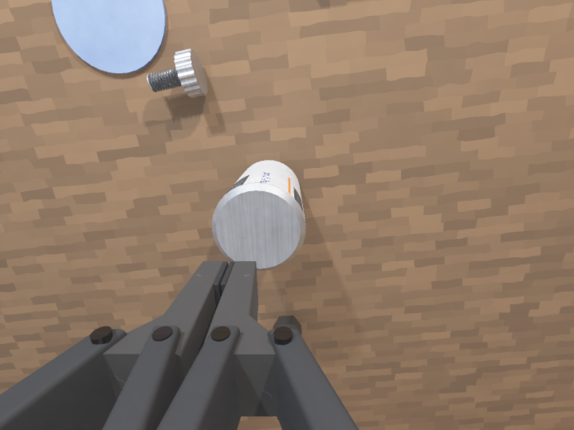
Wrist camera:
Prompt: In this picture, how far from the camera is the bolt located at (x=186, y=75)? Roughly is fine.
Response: approximately 239 millimeters

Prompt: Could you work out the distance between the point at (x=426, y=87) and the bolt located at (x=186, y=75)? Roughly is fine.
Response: approximately 225 millimeters

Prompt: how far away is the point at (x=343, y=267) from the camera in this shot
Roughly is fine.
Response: approximately 339 millimeters

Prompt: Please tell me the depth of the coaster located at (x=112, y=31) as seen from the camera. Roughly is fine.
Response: approximately 258 millimeters

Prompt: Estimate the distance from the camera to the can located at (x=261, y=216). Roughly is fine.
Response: approximately 190 millimeters

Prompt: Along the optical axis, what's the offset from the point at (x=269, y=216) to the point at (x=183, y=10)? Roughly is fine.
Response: approximately 66 millimeters

